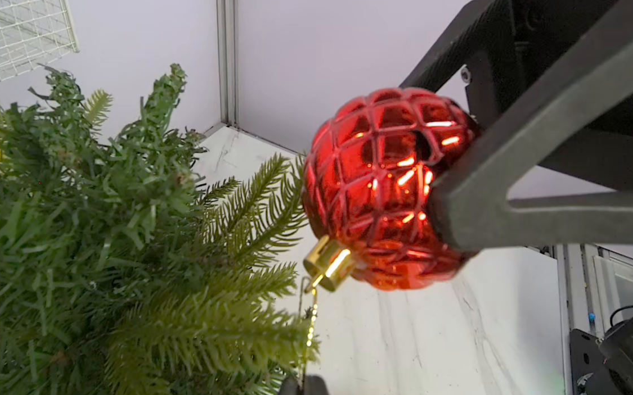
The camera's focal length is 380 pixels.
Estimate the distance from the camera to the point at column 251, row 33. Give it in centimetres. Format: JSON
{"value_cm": 78.3}

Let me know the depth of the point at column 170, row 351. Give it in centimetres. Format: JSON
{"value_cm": 14.3}

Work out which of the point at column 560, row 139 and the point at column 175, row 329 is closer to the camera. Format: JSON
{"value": "point at column 560, row 139"}

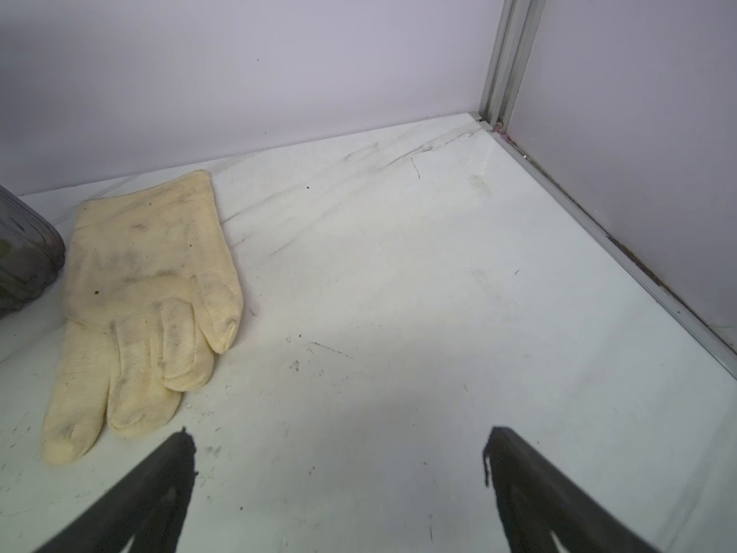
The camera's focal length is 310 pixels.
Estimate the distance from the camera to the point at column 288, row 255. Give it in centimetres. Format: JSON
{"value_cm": 26.6}

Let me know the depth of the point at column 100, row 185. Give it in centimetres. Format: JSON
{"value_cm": 33.4}

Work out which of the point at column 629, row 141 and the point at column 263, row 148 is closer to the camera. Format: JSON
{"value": "point at column 629, row 141"}

